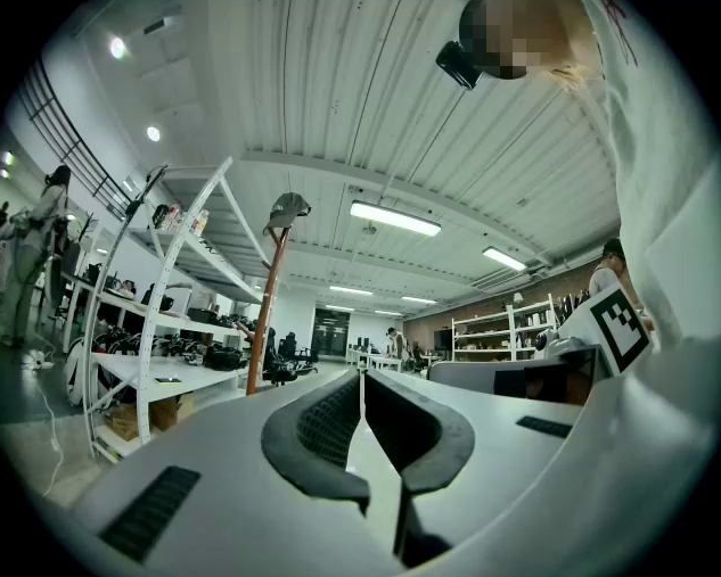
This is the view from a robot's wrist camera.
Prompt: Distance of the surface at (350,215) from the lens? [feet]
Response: 8.2 feet

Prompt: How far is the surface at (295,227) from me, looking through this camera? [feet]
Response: 9.4 feet

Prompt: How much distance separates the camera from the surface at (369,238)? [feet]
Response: 10.0 feet

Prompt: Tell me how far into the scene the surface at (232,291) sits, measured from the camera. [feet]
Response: 5.3 feet

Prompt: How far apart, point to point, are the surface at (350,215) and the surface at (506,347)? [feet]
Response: 14.8 feet

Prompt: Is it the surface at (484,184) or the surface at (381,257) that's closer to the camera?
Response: the surface at (484,184)

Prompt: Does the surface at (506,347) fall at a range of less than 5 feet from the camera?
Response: no

